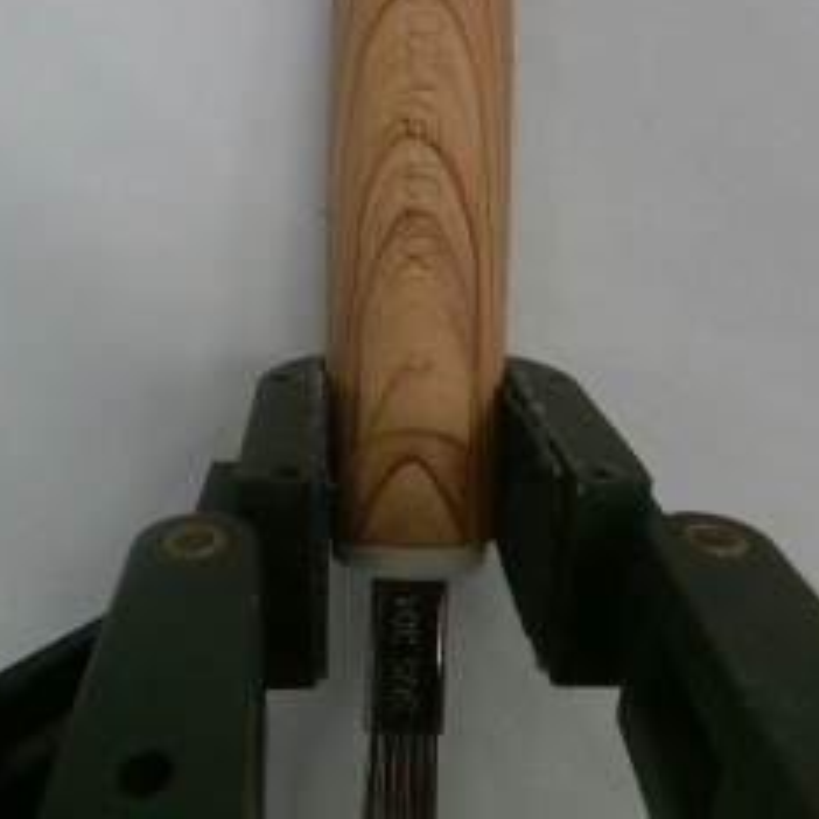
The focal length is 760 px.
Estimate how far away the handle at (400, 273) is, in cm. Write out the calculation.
Actual size ≈ 2.0 cm
Edges: (331, 273), (506, 275)
Size in the image = √((506 − 331)² + (275 − 273)²) = 175 px
Depth = focal length × actual size / size in the image = 760 × 2.0 / 175 = 8.7 cm
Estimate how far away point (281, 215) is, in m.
0.11
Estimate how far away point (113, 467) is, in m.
0.11
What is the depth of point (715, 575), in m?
0.07
